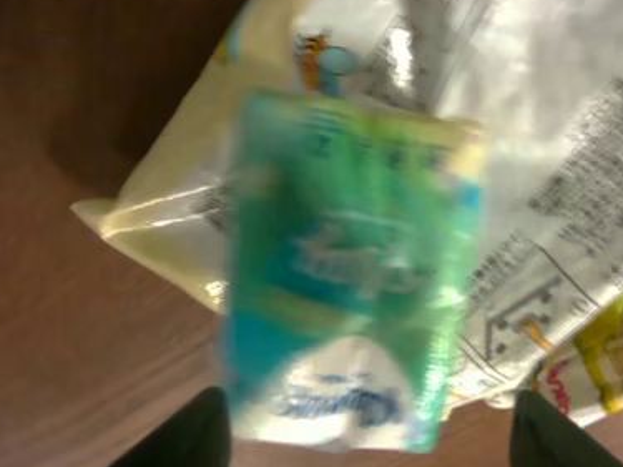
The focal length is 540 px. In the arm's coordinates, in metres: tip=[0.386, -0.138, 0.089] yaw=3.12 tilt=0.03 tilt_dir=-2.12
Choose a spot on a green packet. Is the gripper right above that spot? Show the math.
Green packet: at (356, 186)
Where the gripper would land: (365, 359)
Offset right in the picture: about -0.002 m
Offset up in the picture: about 0.035 m
Picture right, in the arm's axes = (cos(yaw), sin(yaw)) = (cos(3.12), sin(3.12)) = (-1.000, 0.022)
Picture up, in the arm's axes = (-sin(yaw), cos(yaw)) = (-0.022, -1.000)
Move = offset right * picture right + offset up * picture up = -0.002 * (-1.000, 0.022) + 0.035 * (-0.022, -1.000) = (0.001, -0.035) m
Target = tip + move = (0.386, -0.138) + (0.001, -0.035) = (0.387, -0.173) m
Length of the move = sqrt(0.001^2 + (-0.035)^2) = 0.035 m
Lined up (within 0.02 m)? 0.035 >= 0.02, so no
